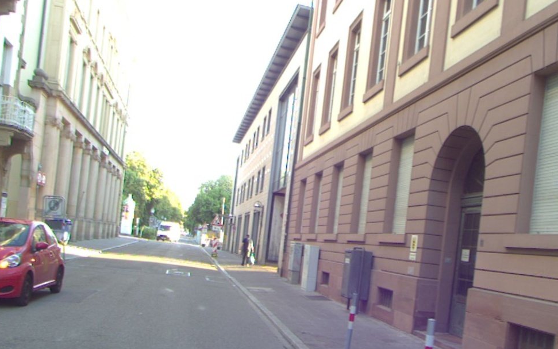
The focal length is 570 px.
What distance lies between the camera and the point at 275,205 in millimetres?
33520

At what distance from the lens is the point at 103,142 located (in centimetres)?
4303

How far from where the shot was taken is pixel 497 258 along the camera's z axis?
801 centimetres

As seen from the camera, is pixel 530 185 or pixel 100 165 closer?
pixel 530 185

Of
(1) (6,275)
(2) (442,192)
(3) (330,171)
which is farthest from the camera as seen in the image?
(3) (330,171)

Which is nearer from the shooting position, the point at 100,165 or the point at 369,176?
the point at 369,176

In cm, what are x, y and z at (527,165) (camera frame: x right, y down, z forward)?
(346, -11, 779)

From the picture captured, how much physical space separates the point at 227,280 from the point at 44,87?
1313 centimetres

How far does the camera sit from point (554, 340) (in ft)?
22.1

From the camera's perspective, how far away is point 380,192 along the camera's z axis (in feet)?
44.4

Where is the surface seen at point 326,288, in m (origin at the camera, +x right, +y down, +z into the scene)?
(1.47, 3.37, 17.11)

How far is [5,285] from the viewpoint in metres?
9.11

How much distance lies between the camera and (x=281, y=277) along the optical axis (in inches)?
966

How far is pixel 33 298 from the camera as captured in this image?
10.8 m

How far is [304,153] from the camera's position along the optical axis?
79.3 ft

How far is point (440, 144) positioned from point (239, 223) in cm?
4000

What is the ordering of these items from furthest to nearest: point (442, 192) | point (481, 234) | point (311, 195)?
1. point (311, 195)
2. point (442, 192)
3. point (481, 234)

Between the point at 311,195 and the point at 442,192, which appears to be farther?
the point at 311,195

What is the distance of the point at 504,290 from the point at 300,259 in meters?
13.9

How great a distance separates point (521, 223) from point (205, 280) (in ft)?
46.1

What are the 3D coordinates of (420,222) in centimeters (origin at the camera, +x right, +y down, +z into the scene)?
(280, 92, 1099)

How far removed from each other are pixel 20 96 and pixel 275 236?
15.0 metres

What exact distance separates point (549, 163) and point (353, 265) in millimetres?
6331
